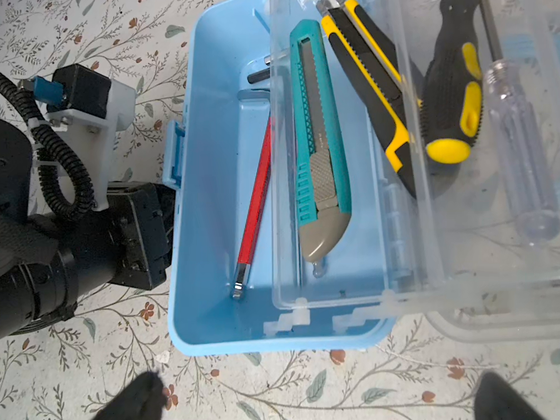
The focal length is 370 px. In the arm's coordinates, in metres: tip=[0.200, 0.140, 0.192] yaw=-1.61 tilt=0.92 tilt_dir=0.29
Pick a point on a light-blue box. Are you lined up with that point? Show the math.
Light-blue box: at (209, 317)
Spot straight below the gripper: (421, 361)
Gap right in the image ≈ -0.145 m
Gap up in the image ≈ 0.028 m
Image right, in the arm's axes = (cos(yaw), sin(yaw)) = (cos(-1.61), sin(-1.61)) = (-0.039, -0.999)
Image up, in the arm's axes = (-sin(yaw), cos(yaw)) = (0.999, -0.039)
Move = gap right × image right + gap up × image up = -0.145 × (-0.039, -0.999) + 0.028 × (0.999, -0.039) = (0.034, 0.144) m
New position = tip + move = (0.200, 0.140) + (0.034, 0.144) = (0.234, 0.284) m
Length of the move = √(0.034² + 0.144²) = 0.148 m
Lined up (within 0.02 m)? 0.148 ≥ 0.02, so no
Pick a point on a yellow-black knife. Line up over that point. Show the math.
Yellow-black knife: at (373, 69)
Spot straight below the gripper: (421, 361)
Gap right in the image ≈ 0.001 m
Gap up in the image ≈ 0.157 m
Image right, in the arm's axes = (cos(yaw), sin(yaw)) = (cos(-1.61), sin(-1.61)) = (-0.039, -0.999)
Image up, in the arm's axes = (-sin(yaw), cos(yaw)) = (0.999, -0.039)
Move = gap right × image right + gap up × image up = 0.001 × (-0.039, -0.999) + 0.157 × (0.999, -0.039) = (0.157, -0.007) m
New position = tip + move = (0.200, 0.140) + (0.157, -0.007) = (0.357, 0.133) m
Length of the move = √(0.157² + (-0.007)²) = 0.157 m
Lined up before the move (within 0.02 m)? 0.157 ≥ 0.02, so no
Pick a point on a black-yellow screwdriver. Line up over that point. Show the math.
Black-yellow screwdriver: at (451, 85)
Spot straight below the gripper: (421, 361)
Gap right in the image ≈ 0.043 m
Gap up in the image ≈ 0.106 m
Image right, in the arm's axes = (cos(yaw), sin(yaw)) = (cos(-1.61), sin(-1.61)) = (-0.039, -0.999)
Image up, in the arm's axes = (-sin(yaw), cos(yaw)) = (0.999, -0.039)
Move = gap right × image right + gap up × image up = 0.043 × (-0.039, -0.999) + 0.106 × (0.999, -0.039) = (0.104, -0.047) m
New position = tip + move = (0.200, 0.140) + (0.104, -0.047) = (0.304, 0.093) m
Length of the move = √(0.104² + (-0.047)²) = 0.114 m
Lined up before the move (within 0.02 m)? 0.114 ≥ 0.02, so no
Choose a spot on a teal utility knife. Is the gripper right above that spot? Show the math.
Teal utility knife: at (319, 132)
Spot straight below the gripper: (421, 361)
Gap right in the image ≈ -0.036 m
Gap up in the image ≈ 0.126 m
Image right, in the arm's axes = (cos(yaw), sin(yaw)) = (cos(-1.61), sin(-1.61)) = (-0.039, -0.999)
Image up, in the arm's axes = (-sin(yaw), cos(yaw)) = (0.999, -0.039)
Move = gap right × image right + gap up × image up = -0.036 × (-0.039, -0.999) + 0.126 × (0.999, -0.039) = (0.127, 0.031) m
New position = tip + move = (0.200, 0.140) + (0.127, 0.031) = (0.327, 0.171) m
Length of the move = √(0.127² + 0.031²) = 0.131 m
Lined up (within 0.02 m)? 0.131 ≥ 0.02, so no
